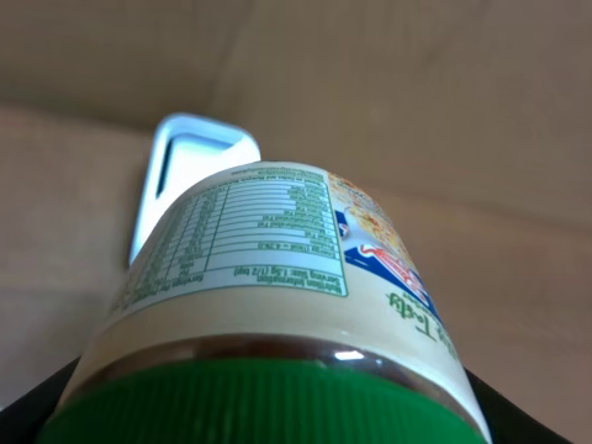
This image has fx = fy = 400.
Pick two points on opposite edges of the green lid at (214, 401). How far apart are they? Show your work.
Actual span ≈ 5.0 cm
Endpoints: (74, 401), (433, 401)
Span in pixels = 433 - 74 = 359 px
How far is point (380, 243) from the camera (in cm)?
7.9
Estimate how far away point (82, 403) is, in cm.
5.7
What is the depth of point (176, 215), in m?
0.09
